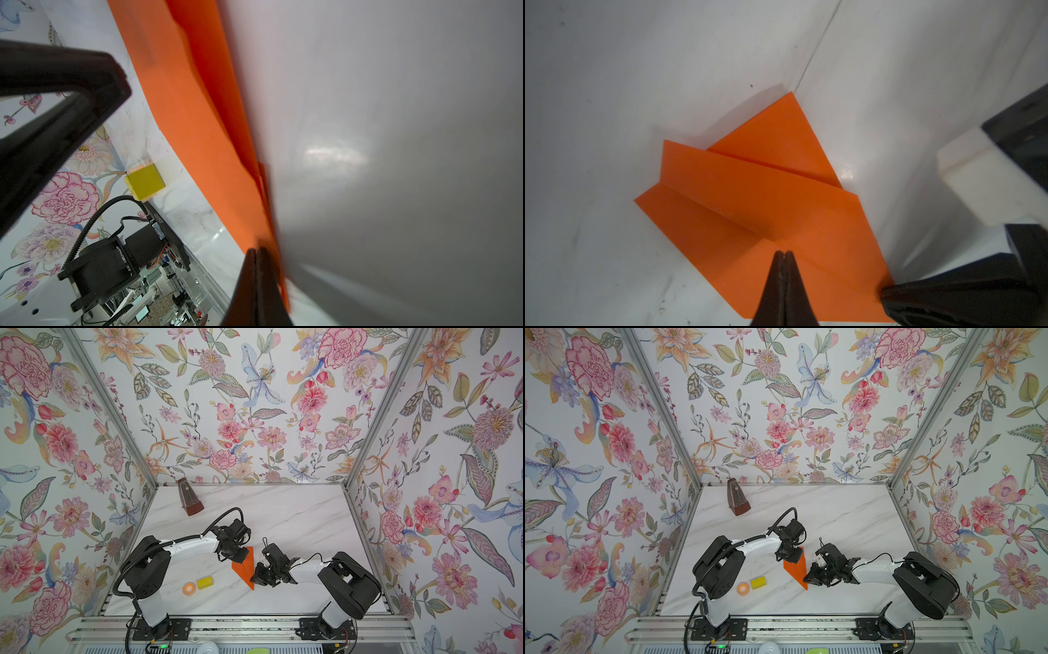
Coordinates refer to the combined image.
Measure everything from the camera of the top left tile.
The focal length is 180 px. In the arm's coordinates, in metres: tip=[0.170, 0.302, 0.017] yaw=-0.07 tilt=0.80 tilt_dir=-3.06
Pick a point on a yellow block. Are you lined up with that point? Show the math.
Yellow block: pixel (145, 182)
Spot straight below the gripper: (260, 250)
Gap right in the image: about -0.156 m
Gap up in the image: about -0.040 m, ignoring height (the point only appears above the landing spot because of the viewpoint)
Image right, in the arm's axes = (cos(yaw), sin(yaw)) = (cos(-0.07), sin(-0.07)) = (0.998, -0.070)
Image up, in the arm's axes = (-sin(yaw), cos(yaw)) = (0.070, 0.998)
Move = gap right * image right + gap up * image up = -0.156 * (0.998, -0.070) + (-0.040) * (0.070, 0.998) = (-0.158, -0.029) m
Goal = tip + move = (0.170, 0.302) + (-0.158, -0.029) = (0.012, 0.273) m
Length of the move = sqrt((-0.158)^2 + (-0.029)^2) = 0.161 m
Lined up (within 0.02 m)? 0.161 >= 0.02, so no
